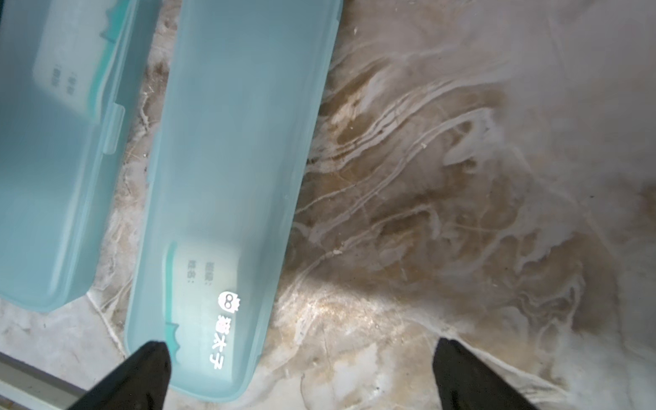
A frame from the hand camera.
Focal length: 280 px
Is pixel 615,71 more distant from the camera than 9 cm? Yes or no?
yes

Say the depth of pixel 44,130.
roughly 13.6 cm

Tell me the distance from the viewpoint to pixel 99,135.
roughly 13.5 cm

Is pixel 74,341 more remote from the camera than pixel 593,288? Yes or no?
yes

What's the spatial distance between pixel 44,130 and pixel 593,288?
roughly 28.2 cm

What's the distance to pixel 596,351 from the camera position?
roughly 14.7 cm

How far off is pixel 452,205 from whoever took this picture?
roughly 14.4 cm

